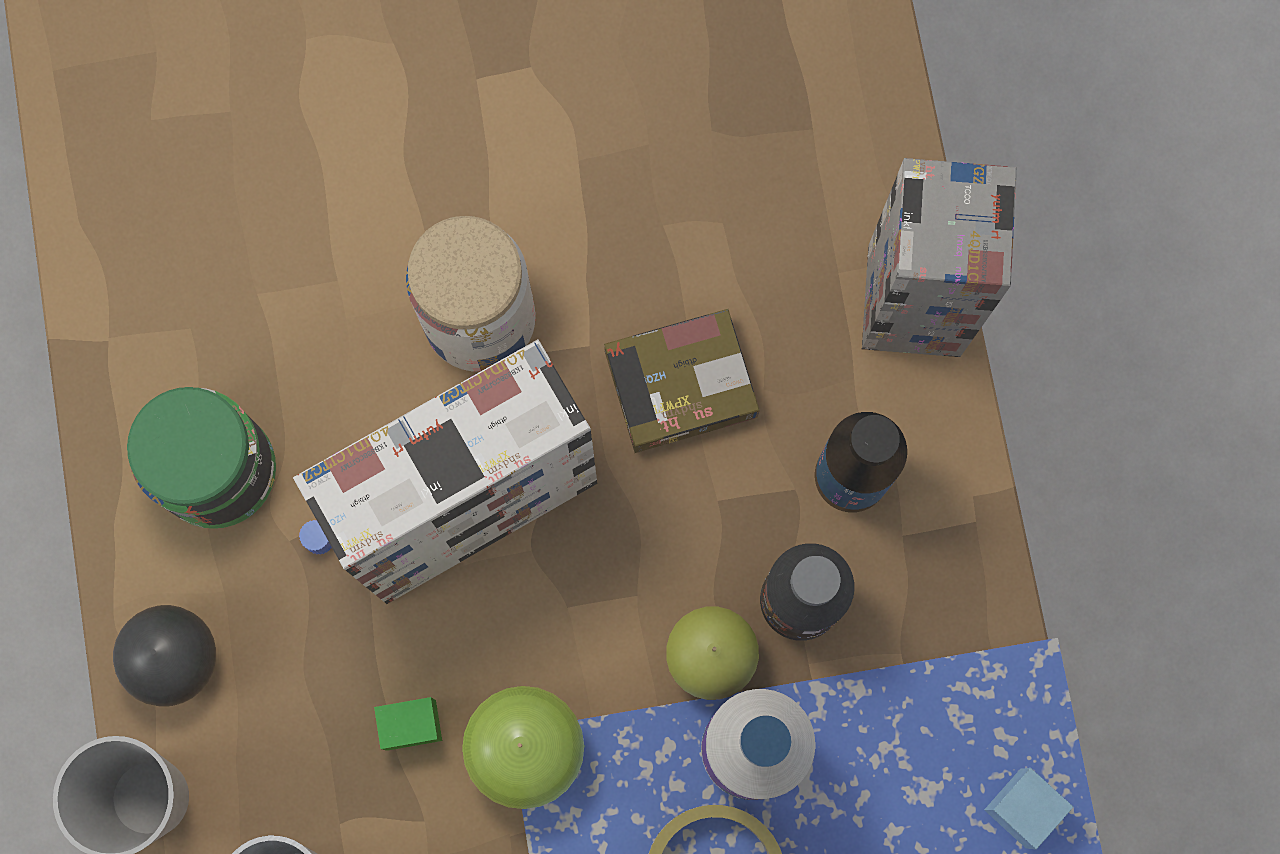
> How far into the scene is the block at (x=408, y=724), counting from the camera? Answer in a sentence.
The camera is separated from the block at (x=408, y=724) by 1.34 metres.
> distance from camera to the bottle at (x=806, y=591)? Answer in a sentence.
The bottle at (x=806, y=591) is at a depth of 1.27 metres.
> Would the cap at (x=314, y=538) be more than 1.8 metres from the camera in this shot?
No
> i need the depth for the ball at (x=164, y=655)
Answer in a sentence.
From the viewpoint of this photo, the ball at (x=164, y=655) is 1.32 metres away.
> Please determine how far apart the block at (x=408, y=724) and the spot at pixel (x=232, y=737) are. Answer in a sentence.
A straight line from the block at (x=408, y=724) to the spot at pixel (x=232, y=737) would be 0.13 metres long.
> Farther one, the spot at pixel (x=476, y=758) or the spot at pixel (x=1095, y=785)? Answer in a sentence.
As for the spot at pixel (x=476, y=758) and the spot at pixel (x=1095, y=785), the farther away is the spot at pixel (x=1095, y=785).
